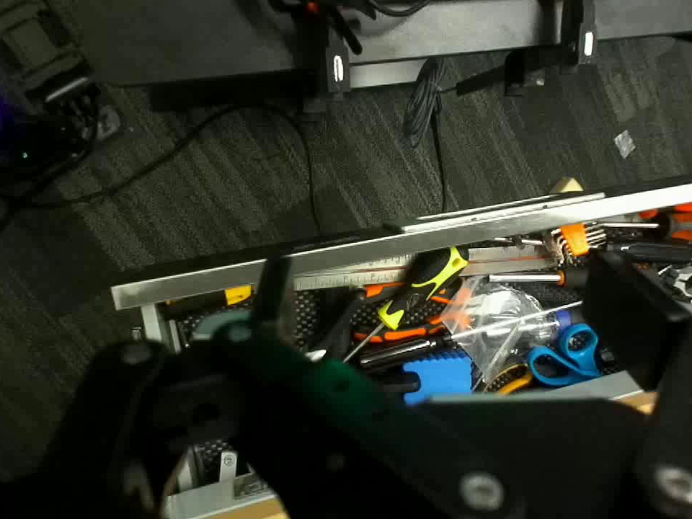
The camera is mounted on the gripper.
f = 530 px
I need to know which is nearer the camera, the surface at <2, 390> or the surface at <176, 322>.
(1) the surface at <176, 322>
(2) the surface at <2, 390>
-> 1
The surface at <533, 129>: more than 1 m from the lens or not?
(1) Yes
(2) No
-> 1
How much more depth does the surface at <218, 132> have than the surface at <391, 326>?
(1) 0.09 m
(2) 0.39 m
(3) 0.18 m
(4) 0.82 m
-> 4
How far is the surface at <176, 322> located from the surface at <218, 132>?
(1) 0.95 m
(2) 0.46 m
(3) 1.96 m
(4) 0.22 m
-> 1
Of the surface at <411, 112> and the surface at <562, 129>, which lies nearer to the camera?
(1) the surface at <562, 129>
(2) the surface at <411, 112>
-> 2
Report the point-to-point distance between the surface at <2, 390> and the surface at <562, 129>.
(1) 12.18 m
(2) 6.20 m
(3) 3.15 m
(4) 1.60 m
-> 4
Find the real distance, not the image one, between the surface at <391, 326> and the surface at <533, 129>.
(1) 1.22 m
(2) 1.98 m
-> 1
